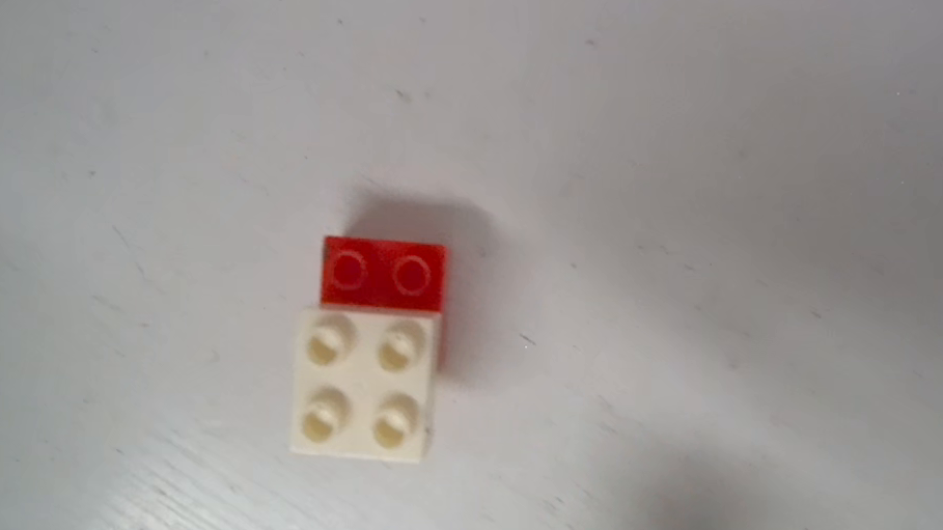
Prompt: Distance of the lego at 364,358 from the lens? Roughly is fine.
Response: Roughly 6 in

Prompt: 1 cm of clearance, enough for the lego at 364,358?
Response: No

